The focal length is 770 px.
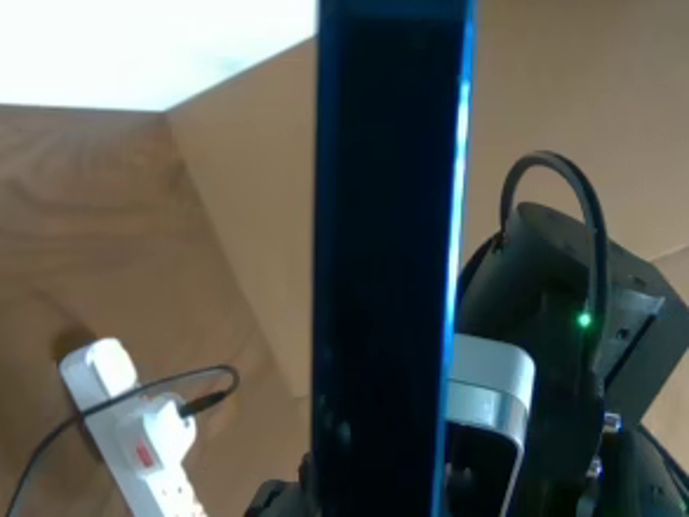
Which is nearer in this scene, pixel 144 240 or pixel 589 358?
pixel 589 358

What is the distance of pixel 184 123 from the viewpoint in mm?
993

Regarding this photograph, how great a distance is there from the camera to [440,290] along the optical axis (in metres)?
0.06

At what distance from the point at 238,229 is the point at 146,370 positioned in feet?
1.13

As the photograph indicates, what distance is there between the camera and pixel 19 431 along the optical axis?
509 mm

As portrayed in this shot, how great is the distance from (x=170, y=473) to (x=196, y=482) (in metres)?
0.10

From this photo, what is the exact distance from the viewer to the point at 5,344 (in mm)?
533

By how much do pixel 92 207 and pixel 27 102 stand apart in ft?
0.36

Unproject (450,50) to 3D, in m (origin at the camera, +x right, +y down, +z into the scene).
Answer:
(0.007, -0.014, 0.052)

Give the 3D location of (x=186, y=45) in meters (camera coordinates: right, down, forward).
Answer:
(-0.158, -0.214, 0.770)

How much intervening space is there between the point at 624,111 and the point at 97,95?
1.914 feet

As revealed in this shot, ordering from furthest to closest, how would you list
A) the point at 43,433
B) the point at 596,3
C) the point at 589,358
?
the point at 596,3, the point at 43,433, the point at 589,358

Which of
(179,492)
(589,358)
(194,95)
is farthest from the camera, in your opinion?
(194,95)

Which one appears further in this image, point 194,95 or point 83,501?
point 194,95

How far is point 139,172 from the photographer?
86.5 centimetres

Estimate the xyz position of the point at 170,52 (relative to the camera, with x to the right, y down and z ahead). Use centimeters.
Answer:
(-17.2, -20.4, 76.2)

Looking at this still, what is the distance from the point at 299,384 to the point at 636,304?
0.82m

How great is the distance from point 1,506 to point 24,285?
0.571ft

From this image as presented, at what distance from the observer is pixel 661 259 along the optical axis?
0.89m

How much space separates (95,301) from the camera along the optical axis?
0.66m

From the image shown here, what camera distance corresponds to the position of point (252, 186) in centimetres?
99.8

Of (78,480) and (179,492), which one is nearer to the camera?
(78,480)

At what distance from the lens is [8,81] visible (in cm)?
61.4
